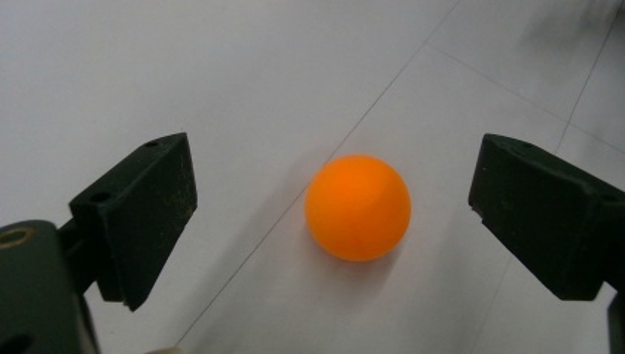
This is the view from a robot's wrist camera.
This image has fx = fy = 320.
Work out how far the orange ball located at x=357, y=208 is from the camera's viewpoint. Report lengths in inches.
Depth: 4.2 inches.

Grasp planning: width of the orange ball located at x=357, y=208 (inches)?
It measures about 1.5 inches.

